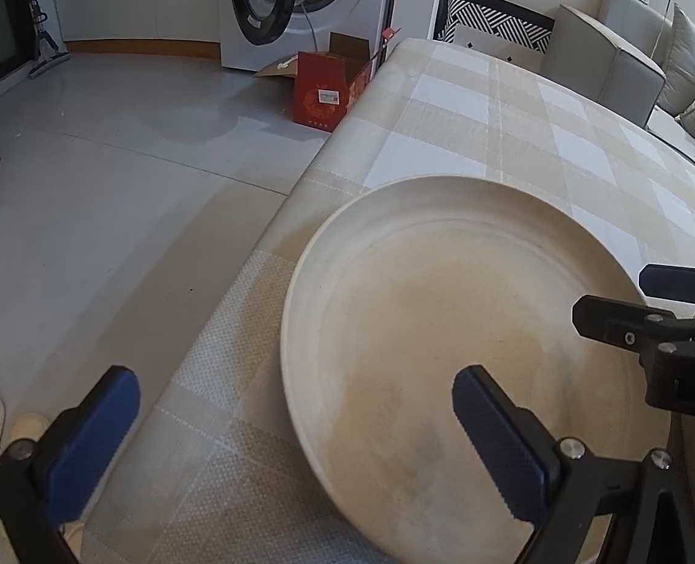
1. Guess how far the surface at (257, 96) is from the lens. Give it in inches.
The camera is 44.4 inches from the surface at (257, 96).
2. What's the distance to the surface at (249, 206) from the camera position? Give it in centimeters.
82.5 centimeters from the camera.
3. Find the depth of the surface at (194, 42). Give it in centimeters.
It's 127.2 centimeters away.
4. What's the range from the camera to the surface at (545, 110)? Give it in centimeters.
About 36.0 centimeters from the camera.
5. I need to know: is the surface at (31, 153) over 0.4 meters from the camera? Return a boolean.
True
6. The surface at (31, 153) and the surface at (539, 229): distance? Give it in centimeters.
approx 136.7 centimeters
